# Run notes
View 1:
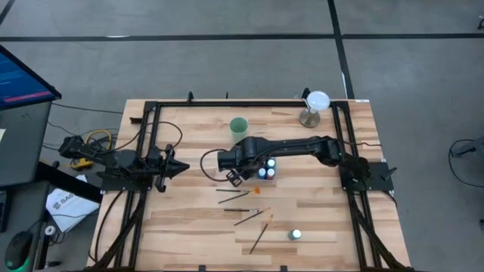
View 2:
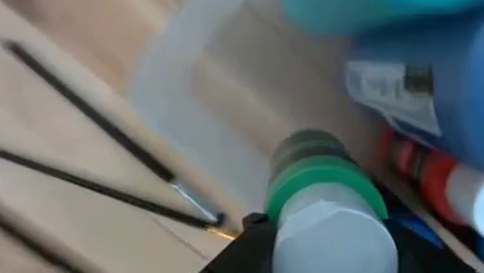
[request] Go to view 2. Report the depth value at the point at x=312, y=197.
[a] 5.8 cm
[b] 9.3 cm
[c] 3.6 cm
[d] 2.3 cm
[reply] [b] 9.3 cm
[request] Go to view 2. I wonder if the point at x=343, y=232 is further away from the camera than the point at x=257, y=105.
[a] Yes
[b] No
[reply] [b] No
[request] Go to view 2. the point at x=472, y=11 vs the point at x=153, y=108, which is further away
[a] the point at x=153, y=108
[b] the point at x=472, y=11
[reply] [a] the point at x=153, y=108
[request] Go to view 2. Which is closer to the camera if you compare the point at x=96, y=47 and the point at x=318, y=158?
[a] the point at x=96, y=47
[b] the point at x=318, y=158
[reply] [b] the point at x=318, y=158
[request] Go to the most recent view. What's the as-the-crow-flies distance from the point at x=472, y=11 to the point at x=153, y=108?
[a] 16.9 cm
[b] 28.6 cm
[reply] [a] 16.9 cm
